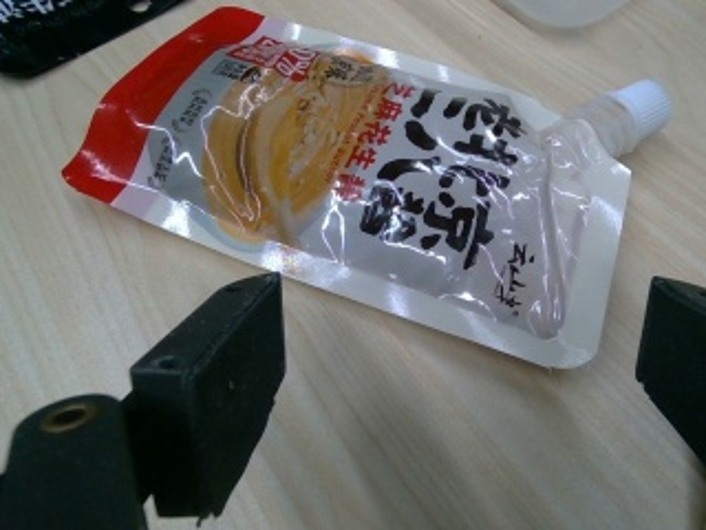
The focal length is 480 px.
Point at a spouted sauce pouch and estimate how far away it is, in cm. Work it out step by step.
Position in the image: (367, 175)
Endpoints: (123, 82), (622, 231)
Apparent span = √((622 - 123)² + (231 - 82)²) = 521 px
Physical span ≈ 16.2 cm
Depth = focal length · physical span / apparent span = 480 · 16.2 / 521 = 14.9 cm
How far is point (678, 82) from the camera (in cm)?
17.7
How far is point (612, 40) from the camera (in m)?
0.187
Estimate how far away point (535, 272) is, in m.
0.128
